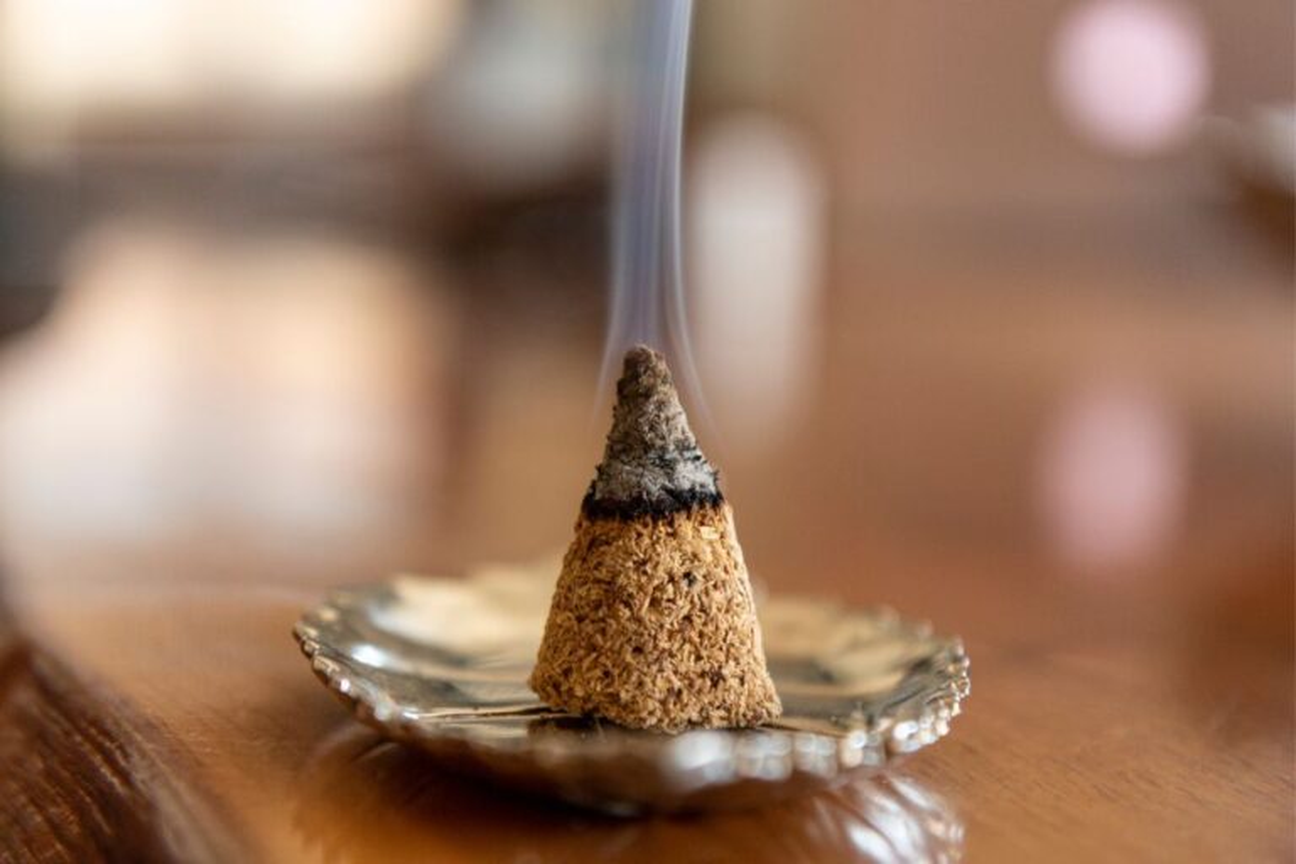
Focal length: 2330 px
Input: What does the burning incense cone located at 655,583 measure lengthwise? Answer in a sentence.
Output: The estimate for the length of the burning incense cone located at 655,583 is 38 mm.
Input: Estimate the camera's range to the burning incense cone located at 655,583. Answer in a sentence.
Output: The depth of the burning incense cone located at 655,583 is 236 mm.
